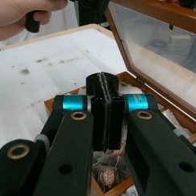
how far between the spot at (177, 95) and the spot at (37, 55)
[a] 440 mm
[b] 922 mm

a

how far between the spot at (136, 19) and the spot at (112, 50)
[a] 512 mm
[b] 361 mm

b

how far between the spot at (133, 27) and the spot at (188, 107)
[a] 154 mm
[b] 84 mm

a

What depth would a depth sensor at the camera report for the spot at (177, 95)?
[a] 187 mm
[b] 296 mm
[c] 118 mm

b

